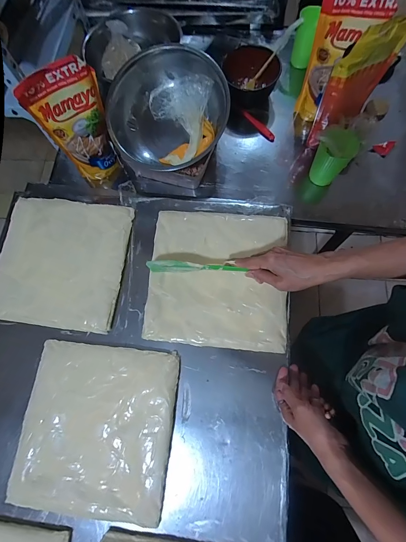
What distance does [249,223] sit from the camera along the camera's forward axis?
0.535 metres

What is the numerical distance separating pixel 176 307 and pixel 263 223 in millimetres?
230

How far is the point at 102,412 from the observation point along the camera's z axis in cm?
46.0

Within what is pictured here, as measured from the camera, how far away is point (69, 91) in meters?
0.511

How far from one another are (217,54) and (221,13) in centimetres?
9.2

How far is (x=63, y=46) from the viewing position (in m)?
0.765

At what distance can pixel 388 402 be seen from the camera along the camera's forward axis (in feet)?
0.855

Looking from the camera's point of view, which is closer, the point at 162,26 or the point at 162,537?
the point at 162,537

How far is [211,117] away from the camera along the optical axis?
62.9 cm

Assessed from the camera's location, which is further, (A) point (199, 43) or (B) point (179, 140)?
(A) point (199, 43)

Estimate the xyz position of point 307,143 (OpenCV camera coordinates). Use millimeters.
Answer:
(257, -312, 674)

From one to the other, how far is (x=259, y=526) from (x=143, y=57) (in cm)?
89.5

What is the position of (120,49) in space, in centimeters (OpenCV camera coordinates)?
(-21.6, -58.1, 72.5)

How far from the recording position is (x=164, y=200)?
575mm

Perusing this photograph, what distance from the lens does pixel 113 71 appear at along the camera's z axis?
2.395 feet

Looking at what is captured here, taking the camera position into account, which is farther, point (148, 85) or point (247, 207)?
point (148, 85)

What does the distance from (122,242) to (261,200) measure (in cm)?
30.6

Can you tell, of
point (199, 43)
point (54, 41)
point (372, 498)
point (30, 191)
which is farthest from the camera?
point (199, 43)

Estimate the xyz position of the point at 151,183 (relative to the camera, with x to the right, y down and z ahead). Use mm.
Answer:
(-127, -218, 688)

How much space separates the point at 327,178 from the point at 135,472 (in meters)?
0.685

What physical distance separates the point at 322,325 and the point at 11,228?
66.0 cm

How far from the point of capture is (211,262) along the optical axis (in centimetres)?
52.4

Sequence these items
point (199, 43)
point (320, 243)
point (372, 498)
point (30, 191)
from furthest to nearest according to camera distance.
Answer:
point (320, 243), point (199, 43), point (30, 191), point (372, 498)
